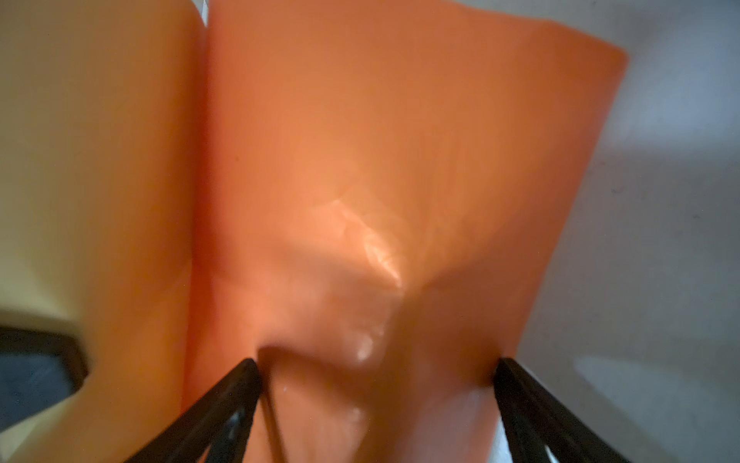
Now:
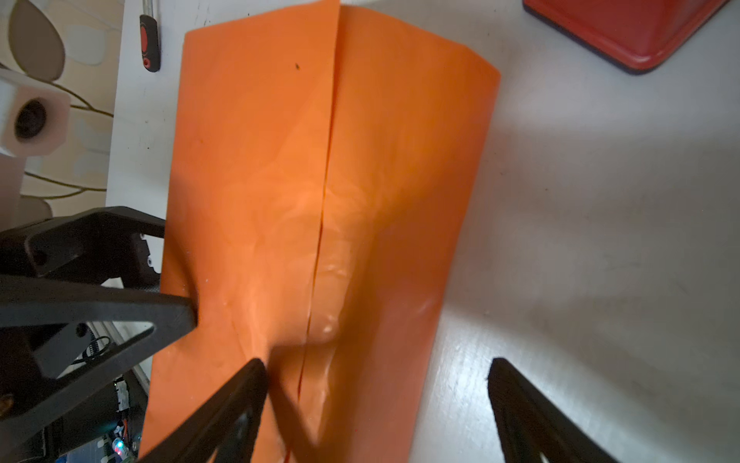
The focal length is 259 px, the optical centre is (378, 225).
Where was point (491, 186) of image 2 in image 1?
[596, 209]
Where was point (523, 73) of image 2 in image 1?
[655, 49]
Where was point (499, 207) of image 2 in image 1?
[609, 239]
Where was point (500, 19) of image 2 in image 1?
out of view
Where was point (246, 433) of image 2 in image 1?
on the gripper
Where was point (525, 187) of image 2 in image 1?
[656, 213]
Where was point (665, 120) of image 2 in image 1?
out of view
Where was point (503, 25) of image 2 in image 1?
out of view
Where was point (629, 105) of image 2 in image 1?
out of view
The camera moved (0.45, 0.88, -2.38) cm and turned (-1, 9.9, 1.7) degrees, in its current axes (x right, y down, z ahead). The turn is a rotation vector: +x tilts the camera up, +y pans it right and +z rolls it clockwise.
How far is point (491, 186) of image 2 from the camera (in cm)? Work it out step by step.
In image 1: (596, 209)
Lens distortion: small
Without the rotation = (596, 209) rotated by (1, -9.9, -1.7) degrees = (528, 201)
Disparity in x = 528 - 491 = 37 px
Pixels from centre = 528 - 378 = 150 px
Depth = (focal length · move right - pixels from centre · move ahead) / disparity = (259 · 0.45 - 150 · (-2.38)) / 37 = (116.55 - (-357)) / 37 = 473.55 / 37 = 12.8 cm
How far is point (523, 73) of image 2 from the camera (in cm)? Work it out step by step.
In image 1: (655, 49)
Lens distortion: small, but non-square pixels can throw off triangulation
Estimated depth ≈ 11.9 cm
